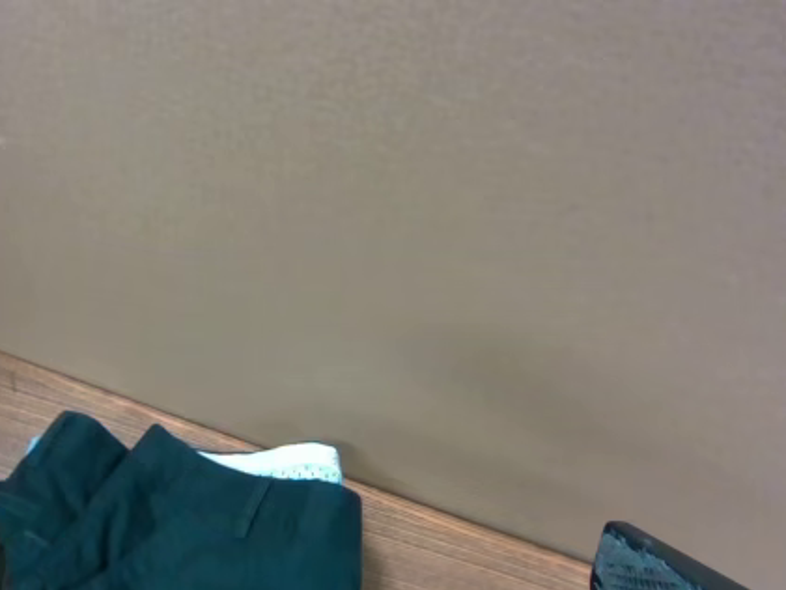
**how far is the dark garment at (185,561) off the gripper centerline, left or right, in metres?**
left by 0.080 m

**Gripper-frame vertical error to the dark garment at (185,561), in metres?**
down by 0.240 m

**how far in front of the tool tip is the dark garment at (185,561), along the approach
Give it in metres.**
0.226 m

